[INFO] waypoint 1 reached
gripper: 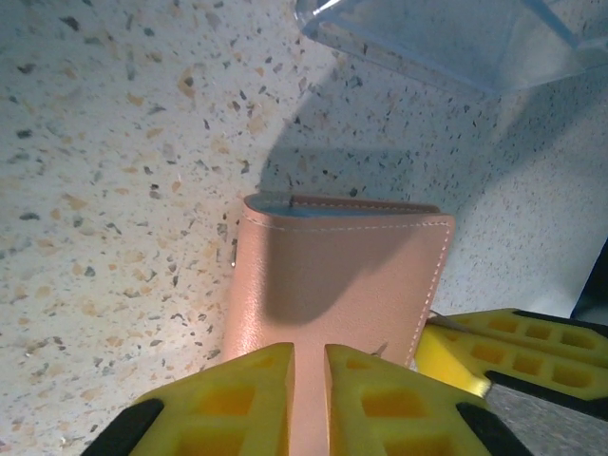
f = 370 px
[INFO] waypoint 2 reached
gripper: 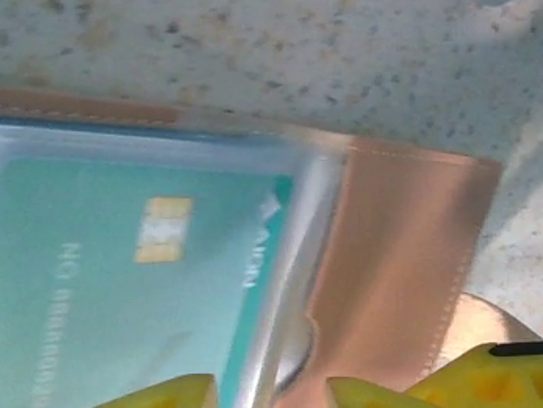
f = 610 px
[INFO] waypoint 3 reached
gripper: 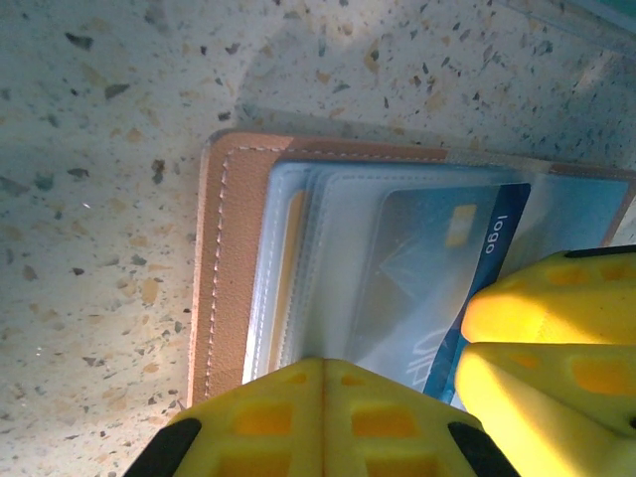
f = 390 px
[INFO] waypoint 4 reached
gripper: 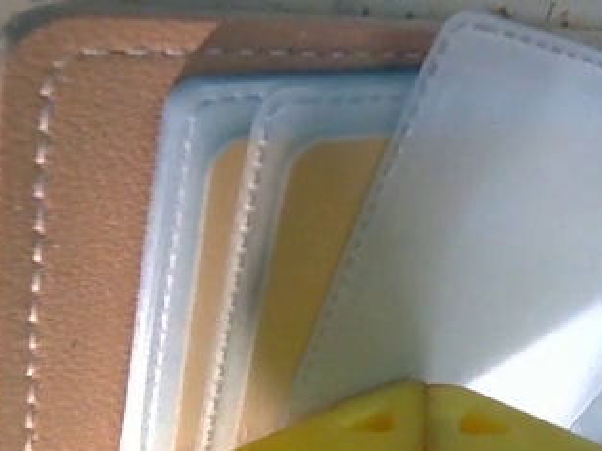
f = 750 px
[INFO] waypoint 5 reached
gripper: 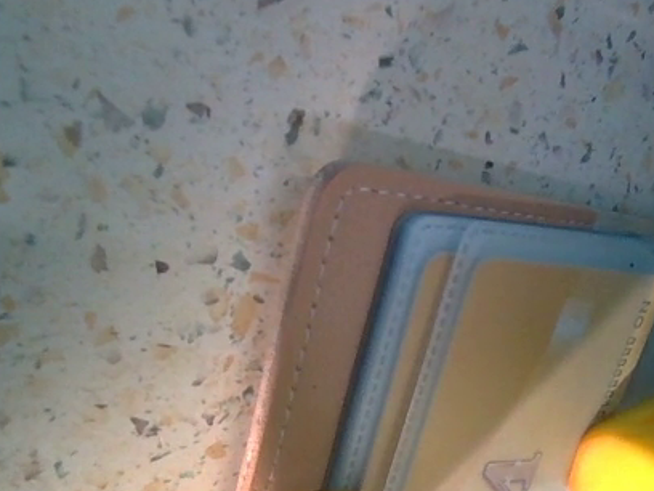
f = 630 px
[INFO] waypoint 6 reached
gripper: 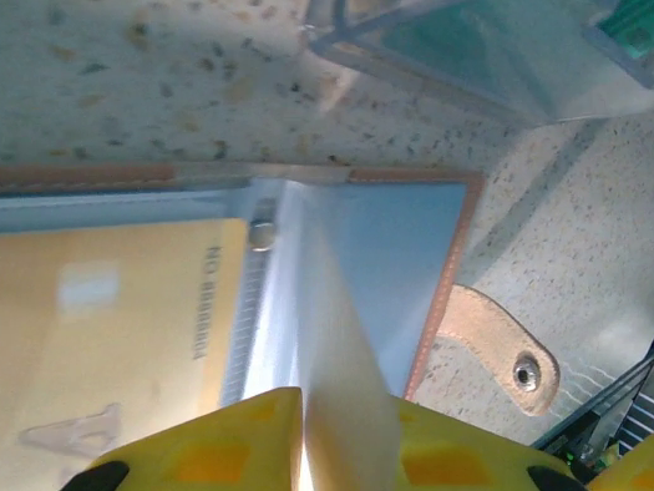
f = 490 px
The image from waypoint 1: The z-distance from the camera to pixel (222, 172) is 3.7 inches.
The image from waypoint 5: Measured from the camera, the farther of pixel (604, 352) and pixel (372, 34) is pixel (604, 352).
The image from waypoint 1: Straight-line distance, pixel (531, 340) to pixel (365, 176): 3.3 inches.
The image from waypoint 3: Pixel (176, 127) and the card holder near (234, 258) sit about 1.0 inches from each other.
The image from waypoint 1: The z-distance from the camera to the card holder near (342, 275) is 4.0 inches.
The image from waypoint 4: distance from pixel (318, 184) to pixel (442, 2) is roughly 0.9 inches
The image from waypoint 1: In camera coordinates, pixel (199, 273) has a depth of 4.0 inches.
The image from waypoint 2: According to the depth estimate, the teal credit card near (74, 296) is 3.5 inches from the camera.
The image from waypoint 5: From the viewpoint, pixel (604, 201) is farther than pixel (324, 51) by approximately 1.6 inches.
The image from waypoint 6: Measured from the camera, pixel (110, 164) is 3.2 inches away.
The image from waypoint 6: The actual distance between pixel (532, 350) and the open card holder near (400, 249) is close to 2.1 inches.
